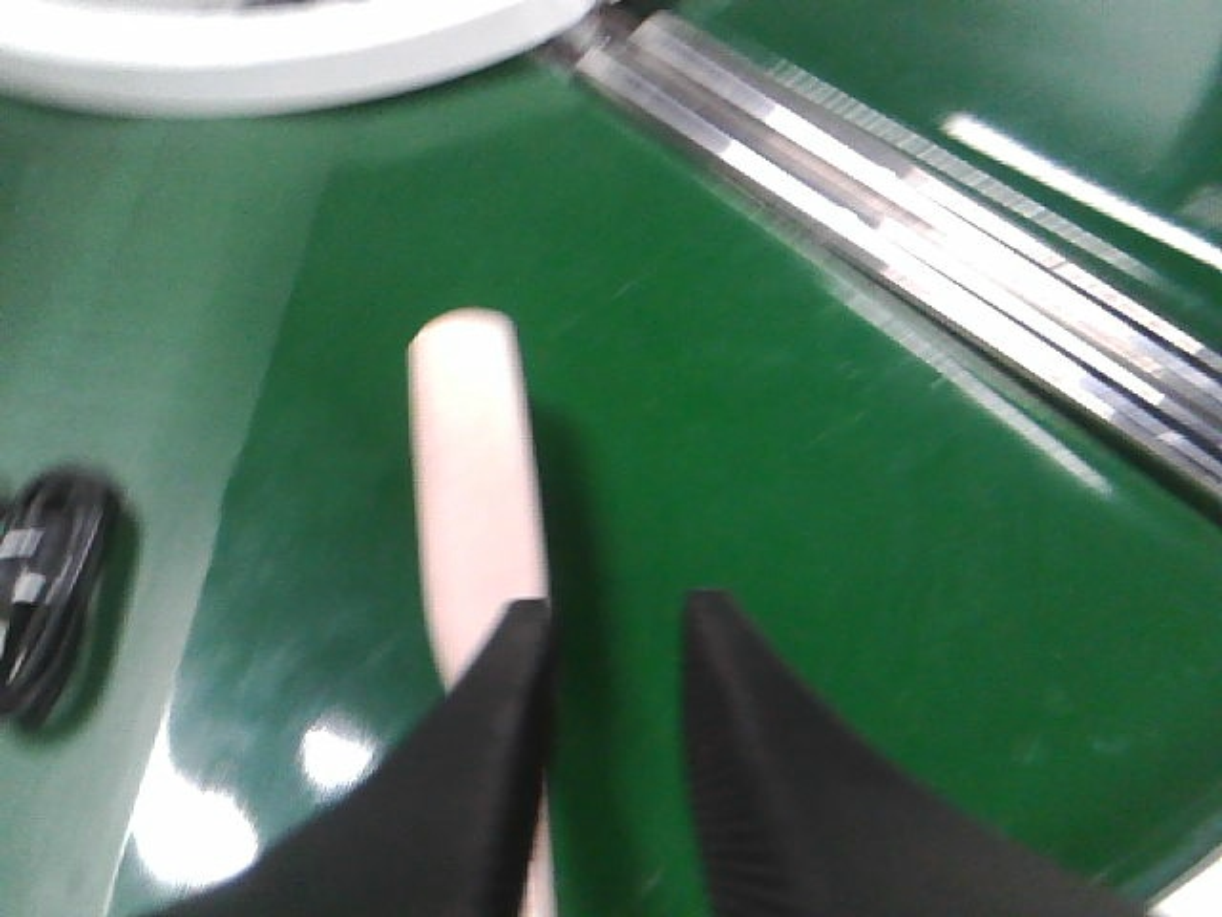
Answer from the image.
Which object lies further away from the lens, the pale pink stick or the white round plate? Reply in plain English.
I think the white round plate.

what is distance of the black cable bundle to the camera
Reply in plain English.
35.1 centimeters.

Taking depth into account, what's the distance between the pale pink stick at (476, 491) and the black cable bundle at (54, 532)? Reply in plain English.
About 16.6 centimeters apart.

